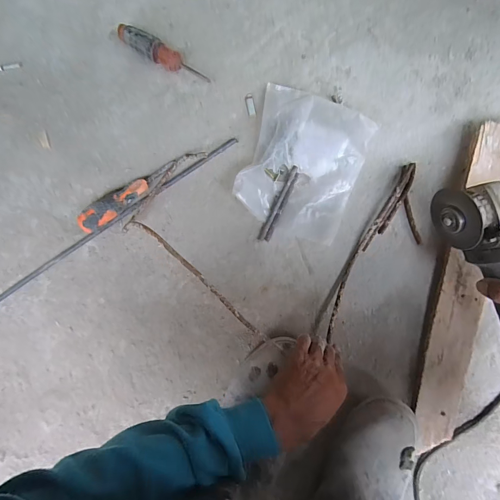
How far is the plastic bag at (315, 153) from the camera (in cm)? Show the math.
Opposite edges: (325, 98), (279, 232)
Physical size parallel to the image plane ≈ 20.7 cm
Size in pixels = sqrt((325 - 279)^2 + (232 - 98)^2) = 142 px
Focal length ≈ 330 px
Depth = focal length * physical size / size in pixels = 330 * 20.7 / 142 = 48.1 cm
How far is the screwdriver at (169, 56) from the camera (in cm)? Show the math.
Opposite edges: (118, 25), (209, 82)
Physical size parallel to the image plane ≈ 16.4 cm
Size in pixels = sqrt((209 - 118)^2 + (82 - 25)^2) = 107 px
Depth = focal length * physical size / size in pixels = 330 * 16.4 / 107 = 50.6 cm
